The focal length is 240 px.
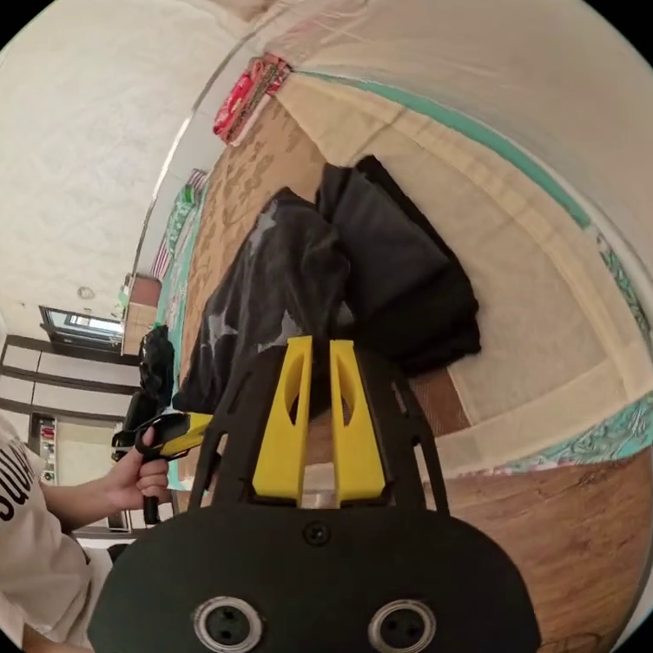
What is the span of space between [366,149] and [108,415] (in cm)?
458.3

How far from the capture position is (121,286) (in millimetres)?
2244

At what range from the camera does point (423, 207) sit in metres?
0.21

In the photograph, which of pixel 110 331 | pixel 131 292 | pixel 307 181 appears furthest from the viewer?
pixel 110 331

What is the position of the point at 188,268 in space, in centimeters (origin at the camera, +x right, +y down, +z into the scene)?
(-77.9, -33.9, 124.0)

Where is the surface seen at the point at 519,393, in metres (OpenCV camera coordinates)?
(0.128, 0.042, 0.127)

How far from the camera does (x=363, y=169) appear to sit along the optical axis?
0.887 feet

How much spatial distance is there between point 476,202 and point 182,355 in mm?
1113

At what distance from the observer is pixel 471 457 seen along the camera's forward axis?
0.453ft

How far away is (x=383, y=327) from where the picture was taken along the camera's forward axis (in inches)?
7.52

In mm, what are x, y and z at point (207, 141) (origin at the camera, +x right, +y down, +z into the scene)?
(-884, -1423, 1423)

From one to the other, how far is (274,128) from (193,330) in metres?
0.85

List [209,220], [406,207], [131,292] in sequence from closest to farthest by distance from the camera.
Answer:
[406,207], [209,220], [131,292]

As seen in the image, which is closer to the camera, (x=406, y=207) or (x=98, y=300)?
(x=406, y=207)

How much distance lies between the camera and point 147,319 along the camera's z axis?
2299 mm

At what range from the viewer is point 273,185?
560 mm

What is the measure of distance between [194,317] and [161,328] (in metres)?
0.65

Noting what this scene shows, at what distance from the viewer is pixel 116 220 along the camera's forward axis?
64.65 inches

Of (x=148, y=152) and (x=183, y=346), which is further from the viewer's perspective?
(x=148, y=152)

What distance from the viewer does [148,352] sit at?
1282mm

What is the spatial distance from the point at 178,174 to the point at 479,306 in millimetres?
2287

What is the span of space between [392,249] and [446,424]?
0.476ft

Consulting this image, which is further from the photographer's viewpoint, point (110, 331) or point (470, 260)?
point (110, 331)
